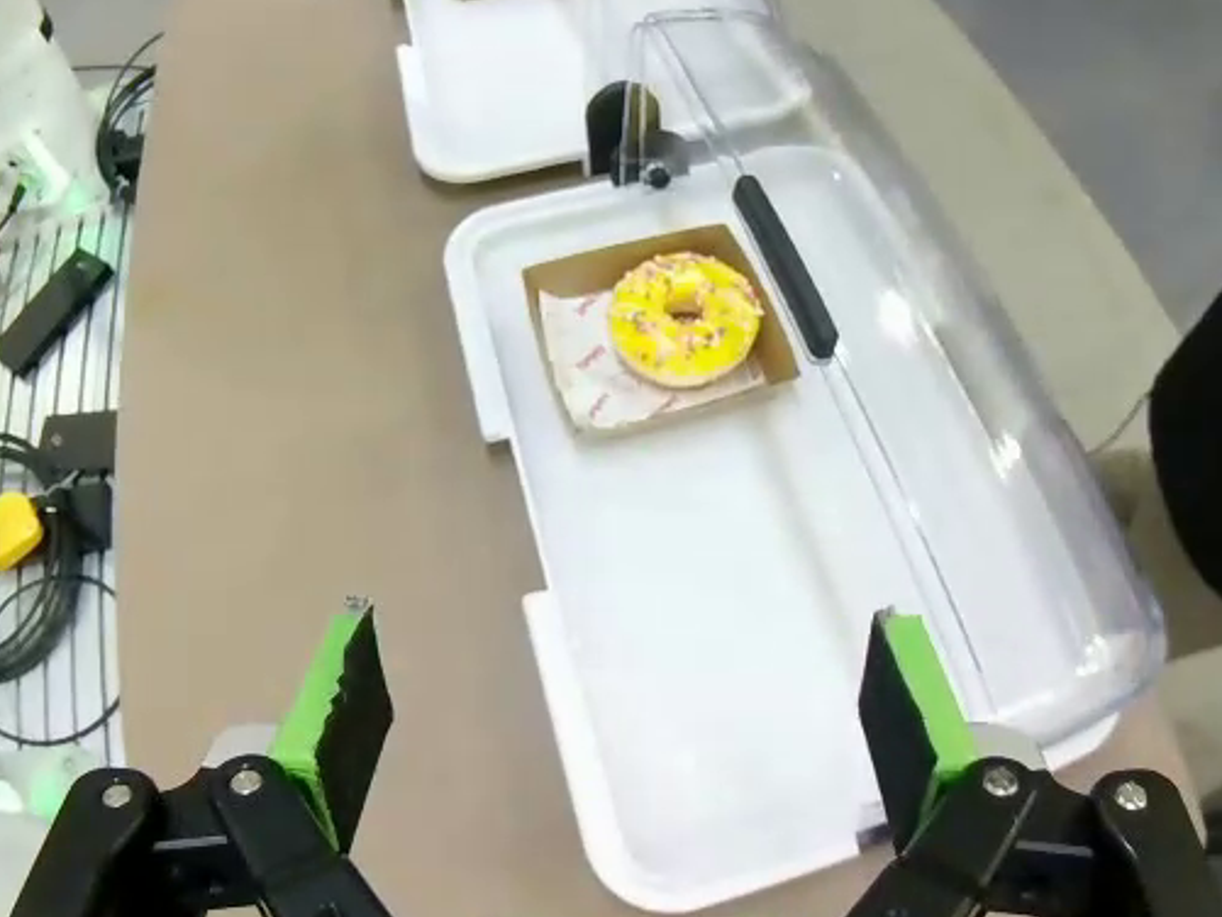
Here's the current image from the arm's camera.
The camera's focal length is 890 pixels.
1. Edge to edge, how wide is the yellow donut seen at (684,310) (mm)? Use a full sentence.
The real-world width of the yellow donut seen at (684,310) is close to 92 millimeters.
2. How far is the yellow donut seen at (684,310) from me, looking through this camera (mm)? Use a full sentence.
As far as I can tell, the yellow donut seen at (684,310) is 561 millimeters from the camera.
